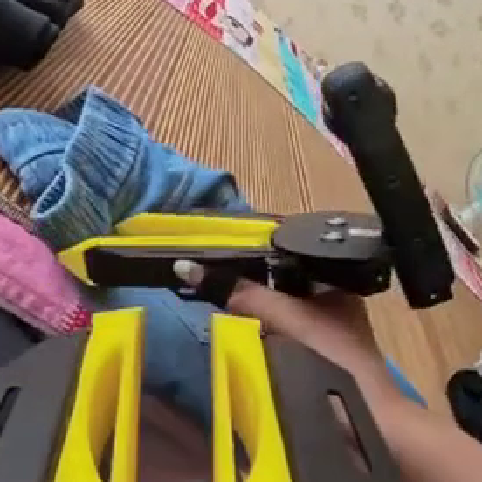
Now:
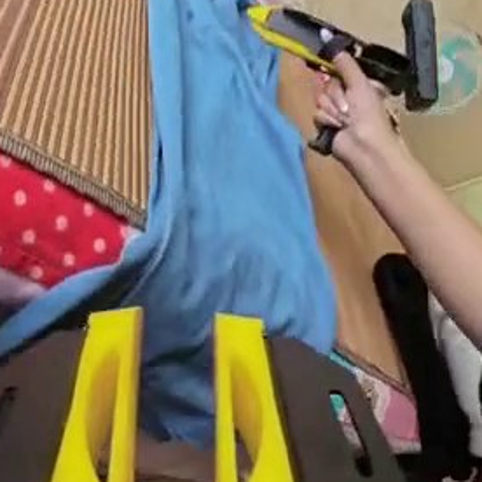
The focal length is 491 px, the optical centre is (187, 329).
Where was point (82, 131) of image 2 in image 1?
hidden
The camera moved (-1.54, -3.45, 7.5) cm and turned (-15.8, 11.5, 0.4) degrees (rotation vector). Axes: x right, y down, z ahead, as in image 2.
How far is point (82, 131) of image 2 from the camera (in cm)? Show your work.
In image 1: hidden, so can't triangulate
Estimated depth: about 31.6 cm
